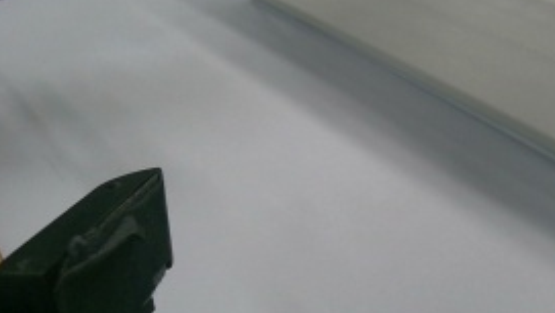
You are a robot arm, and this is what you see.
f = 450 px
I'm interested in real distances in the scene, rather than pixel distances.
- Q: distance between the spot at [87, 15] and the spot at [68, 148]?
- Approx. 0.176m.
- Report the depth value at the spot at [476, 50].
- Approx. 0.286m.
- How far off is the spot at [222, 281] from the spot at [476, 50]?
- Approx. 0.217m.
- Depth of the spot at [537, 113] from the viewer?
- Approx. 0.238m.
